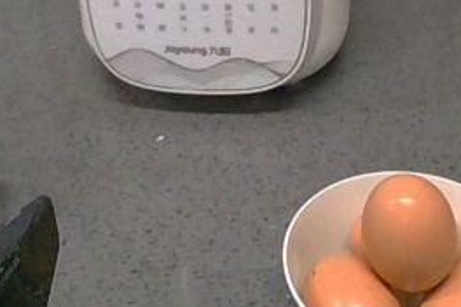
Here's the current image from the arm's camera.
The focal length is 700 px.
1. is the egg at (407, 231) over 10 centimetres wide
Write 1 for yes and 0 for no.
0
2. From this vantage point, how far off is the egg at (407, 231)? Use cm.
30.1 centimetres.
